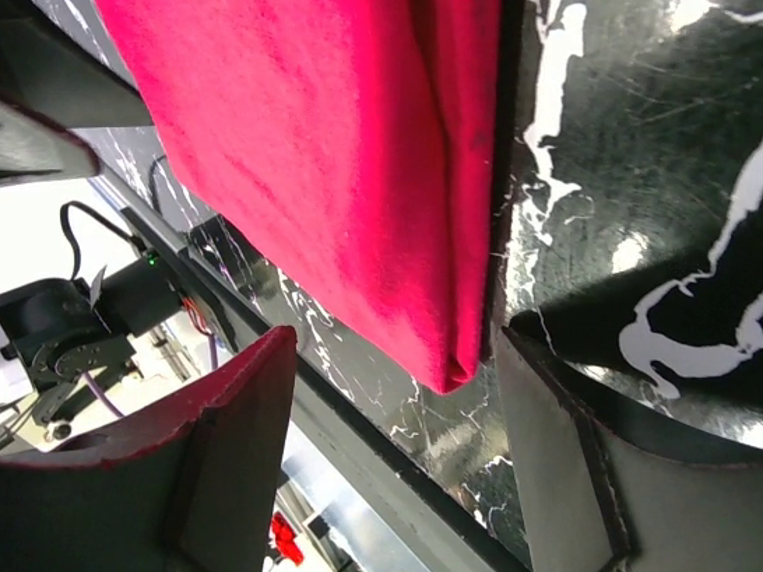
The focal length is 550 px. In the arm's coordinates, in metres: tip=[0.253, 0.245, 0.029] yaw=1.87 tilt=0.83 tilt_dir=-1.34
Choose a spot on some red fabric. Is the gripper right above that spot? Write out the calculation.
Red fabric: pixel (309, 60)
Where the gripper would land: (408, 327)
Offset right in the image ≈ -0.021 m
Offset up in the image ≈ 0.072 m
Image right, in the arm's axes = (cos(yaw), sin(yaw)) = (cos(1.87), sin(1.87)) = (-0.295, 0.956)
Image up, in the arm's axes = (-sin(yaw), cos(yaw)) = (-0.956, -0.295)
Move = offset right × image right + offset up × image up = -0.021 × (-0.295, 0.956) + 0.072 × (-0.956, -0.295) = (-0.063, -0.041) m
Target = tip + move = (0.253, 0.245) + (-0.063, -0.041) = (0.190, 0.204) m
Distance to move = √((-0.063)² + (-0.041)²) = 0.075 m
Lined up (within 0.02 m)? 0.075 ≥ 0.02, so no
